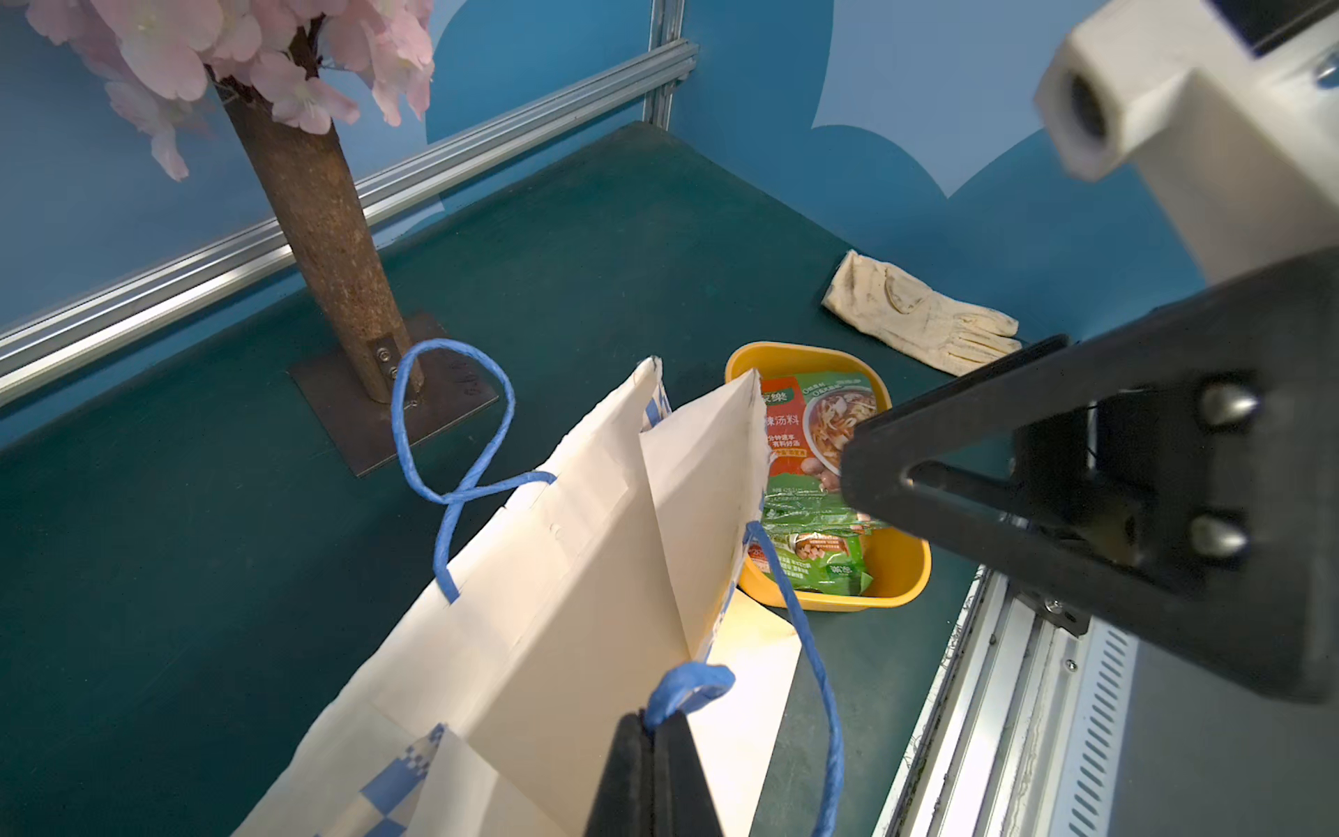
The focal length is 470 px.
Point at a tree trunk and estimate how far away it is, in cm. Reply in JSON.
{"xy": [300, 164], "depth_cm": 26.6}
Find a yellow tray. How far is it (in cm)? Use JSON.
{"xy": [890, 585], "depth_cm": 37.6}
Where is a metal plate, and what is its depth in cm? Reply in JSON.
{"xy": [457, 393], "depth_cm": 44.8}
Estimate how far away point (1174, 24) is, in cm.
10.5
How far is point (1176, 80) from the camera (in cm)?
10.5
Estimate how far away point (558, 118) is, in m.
0.590
